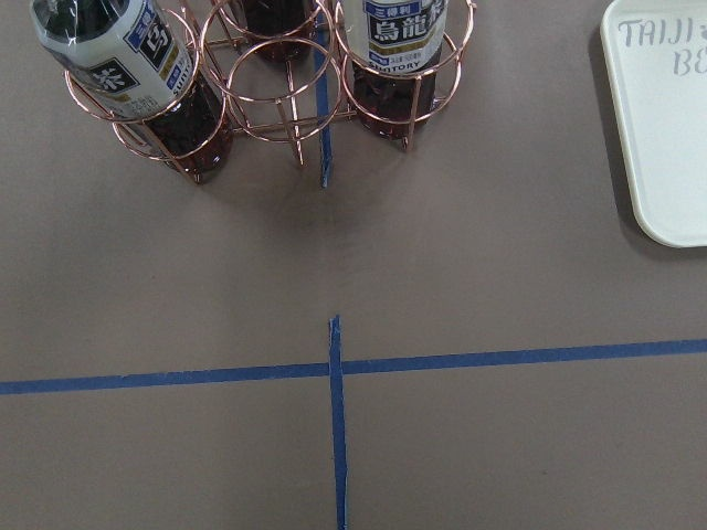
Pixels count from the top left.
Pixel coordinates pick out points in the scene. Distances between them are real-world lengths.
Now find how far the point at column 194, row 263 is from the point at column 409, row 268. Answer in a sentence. The direct distance between the point at column 409, row 268 and the point at column 194, row 263 works out to 171 mm.
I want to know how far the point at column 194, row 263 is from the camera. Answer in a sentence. The point at column 194, row 263 lies at roughly 413 mm from the camera.
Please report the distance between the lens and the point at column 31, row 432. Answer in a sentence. Looking through the camera, the point at column 31, row 432 is about 393 mm away.
